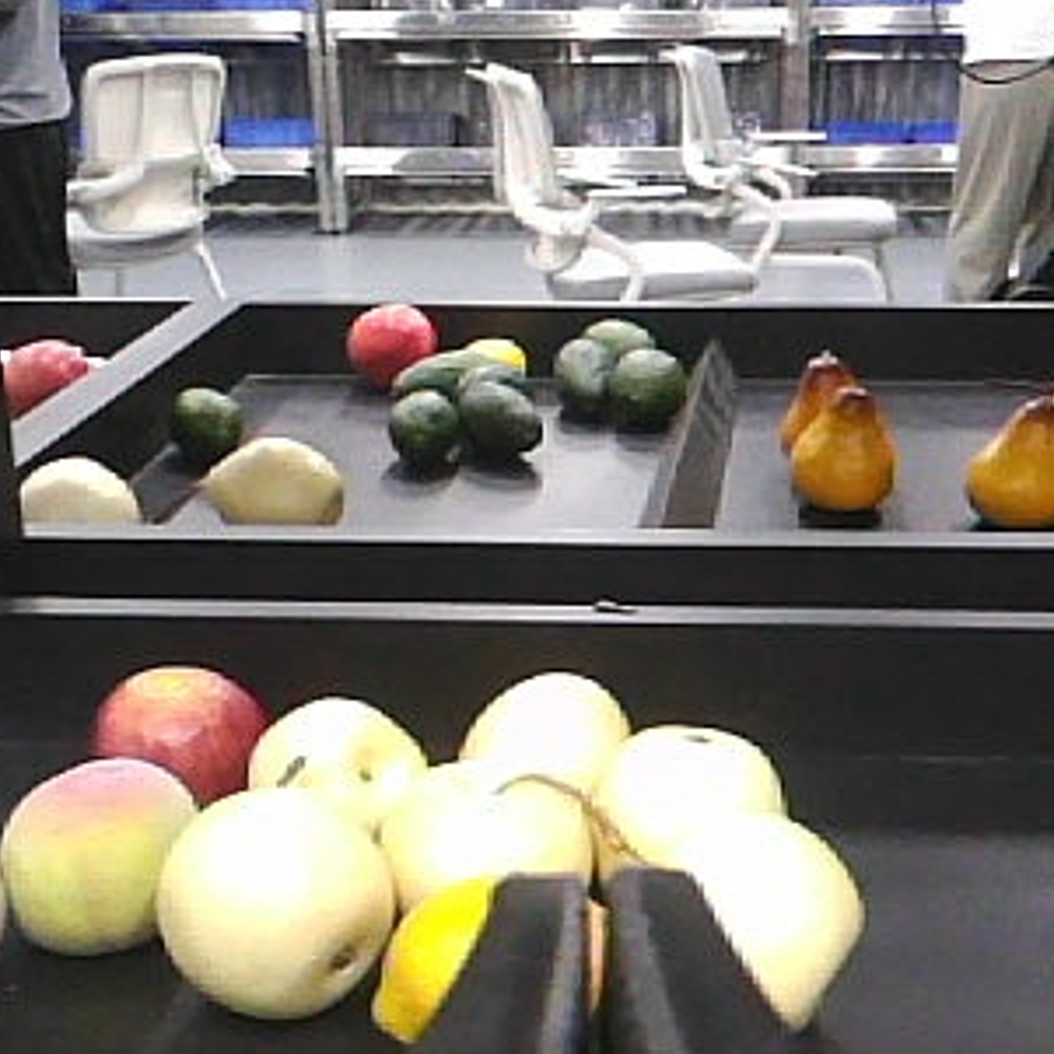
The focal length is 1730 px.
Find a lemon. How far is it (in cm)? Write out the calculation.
Pixel: (432, 943)
Edge pixels: (388, 1029), (463, 879)
Span in pixels = √((463 − 388)² + (1029 − 879)²) = 168 px
Physical span ≈ 5.8 cm
Depth = focal length × physical span ÷ span in pixels = 1730 × 5.8 ÷ 168 = 59.7 cm
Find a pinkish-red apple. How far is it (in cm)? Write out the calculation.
Pixel: (393, 337)
Edge pixels: (352, 366), (422, 314)
Span in pixels = √((422 − 352)² + (366 − 314)²) = 87 px
Physical span ≈ 8.0 cm
Depth = focal length × physical span ÷ span in pixels = 1730 × 8.0 ÷ 87 = 159.1 cm
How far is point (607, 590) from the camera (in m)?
0.96
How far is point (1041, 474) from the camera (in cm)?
117.6
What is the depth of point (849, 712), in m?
0.86
